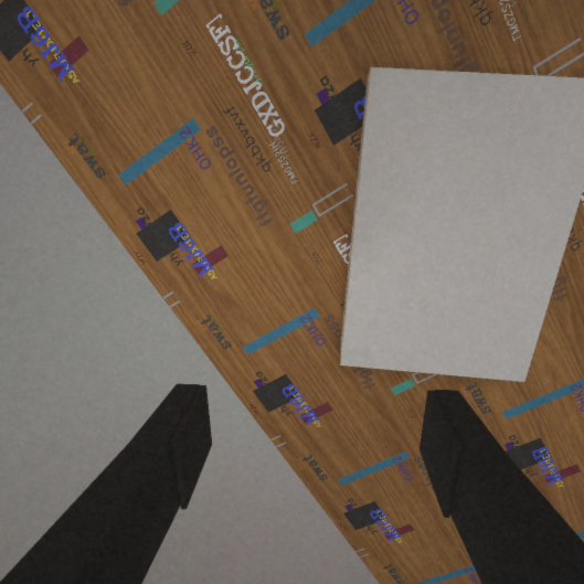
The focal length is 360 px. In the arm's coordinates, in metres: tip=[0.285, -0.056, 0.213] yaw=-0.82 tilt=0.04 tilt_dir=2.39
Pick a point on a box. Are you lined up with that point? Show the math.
Box: at (464, 216)
Spot straight below the gripper: (327, 274)
Error right in the image ≈ 0.088 m
Error up in the image ≈ 0.048 m
Image right, in the arm's axes = (cos(yaw), sin(yaw)) = (cos(-0.82), sin(-0.82)) = (0.682, -0.731)
Image up, in the arm's axes = (-sin(yaw), cos(yaw)) = (0.731, 0.682)
Move = error right × image right + error up × image up = 0.088 × (0.682, -0.731) + 0.048 × (0.731, 0.682) = (0.095, -0.032) m
Target = tip + move = (0.285, -0.056) + (0.095, -0.032) = (0.380, -0.088) m
Length of the move = √(0.095² + (-0.032)²) = 0.100 m
Lined up (within 0.02 m)? 0.100 ≥ 0.02, so no
